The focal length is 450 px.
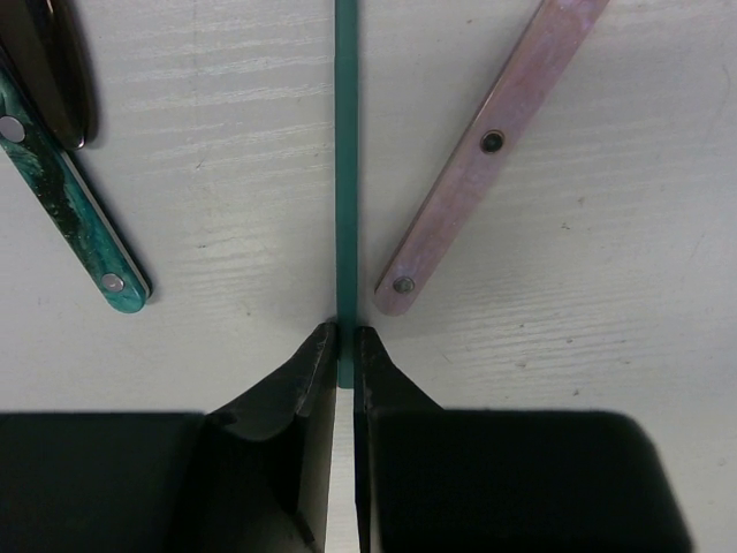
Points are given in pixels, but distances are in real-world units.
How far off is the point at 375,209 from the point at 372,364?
0.043m

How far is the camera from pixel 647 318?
0.142 m

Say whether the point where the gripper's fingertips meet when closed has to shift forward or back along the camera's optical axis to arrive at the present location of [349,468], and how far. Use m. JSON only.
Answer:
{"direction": "forward", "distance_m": 0.033}

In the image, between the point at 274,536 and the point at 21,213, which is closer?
the point at 274,536

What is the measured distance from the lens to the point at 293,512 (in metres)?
0.074

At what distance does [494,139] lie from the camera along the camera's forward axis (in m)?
0.112

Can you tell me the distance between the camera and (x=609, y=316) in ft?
0.464

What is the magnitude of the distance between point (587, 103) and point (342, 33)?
61mm

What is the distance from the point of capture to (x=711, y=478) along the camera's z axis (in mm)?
182

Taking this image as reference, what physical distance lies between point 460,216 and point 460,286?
0.94 inches

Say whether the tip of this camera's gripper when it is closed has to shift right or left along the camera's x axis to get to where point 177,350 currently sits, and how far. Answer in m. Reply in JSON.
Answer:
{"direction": "left", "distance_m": 0.057}

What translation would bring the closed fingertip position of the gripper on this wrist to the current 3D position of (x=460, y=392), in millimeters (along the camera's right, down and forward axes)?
(40, 22, 10)

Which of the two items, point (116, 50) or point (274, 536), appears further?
point (116, 50)

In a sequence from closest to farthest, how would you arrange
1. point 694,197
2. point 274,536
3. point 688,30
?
point 274,536 → point 688,30 → point 694,197

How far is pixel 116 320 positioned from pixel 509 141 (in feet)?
0.429

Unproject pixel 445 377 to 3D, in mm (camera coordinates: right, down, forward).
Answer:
(28, 32, 156)

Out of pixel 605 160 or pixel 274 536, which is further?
pixel 605 160

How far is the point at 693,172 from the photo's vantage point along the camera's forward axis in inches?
4.62

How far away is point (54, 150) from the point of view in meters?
0.113

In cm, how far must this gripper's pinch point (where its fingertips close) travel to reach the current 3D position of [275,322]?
2.4

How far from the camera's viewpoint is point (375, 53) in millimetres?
105

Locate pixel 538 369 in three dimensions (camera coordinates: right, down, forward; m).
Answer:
(0.060, 0.029, 0.153)

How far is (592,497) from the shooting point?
30mm

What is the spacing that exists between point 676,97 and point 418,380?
0.109 metres

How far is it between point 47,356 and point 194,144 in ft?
0.319

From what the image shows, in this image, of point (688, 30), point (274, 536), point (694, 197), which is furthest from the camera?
point (694, 197)

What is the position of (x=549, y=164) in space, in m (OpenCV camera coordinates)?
(0.049, -0.031, 0.117)
